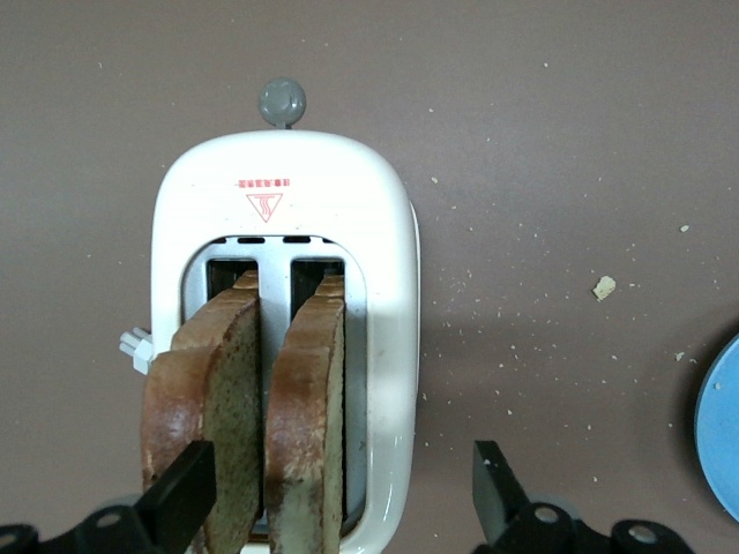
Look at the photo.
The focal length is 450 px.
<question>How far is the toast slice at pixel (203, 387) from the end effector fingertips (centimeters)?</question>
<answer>about 5.6 cm</answer>
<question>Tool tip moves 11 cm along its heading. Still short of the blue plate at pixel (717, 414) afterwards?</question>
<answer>yes</answer>
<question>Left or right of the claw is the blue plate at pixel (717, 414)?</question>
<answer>right</answer>
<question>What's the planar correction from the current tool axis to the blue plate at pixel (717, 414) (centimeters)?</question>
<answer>27.7 cm right; 5.6 cm down</answer>
